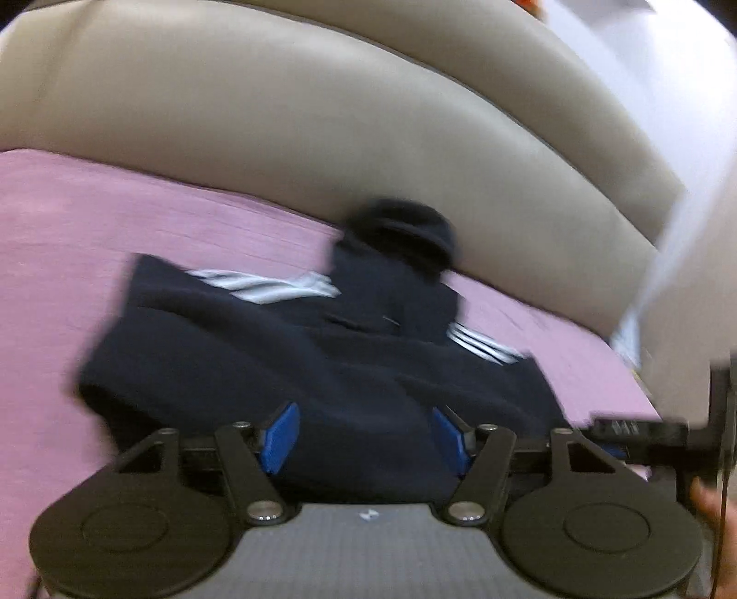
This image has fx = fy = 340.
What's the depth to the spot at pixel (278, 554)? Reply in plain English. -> Approximately 0.047 metres.
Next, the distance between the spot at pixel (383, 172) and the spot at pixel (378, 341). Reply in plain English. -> It's about 0.330 metres.
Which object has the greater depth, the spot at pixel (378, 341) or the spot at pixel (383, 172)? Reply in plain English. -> The spot at pixel (383, 172) is further away.
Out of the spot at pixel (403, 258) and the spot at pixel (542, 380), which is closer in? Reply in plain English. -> Pretty sure it's the spot at pixel (542, 380).
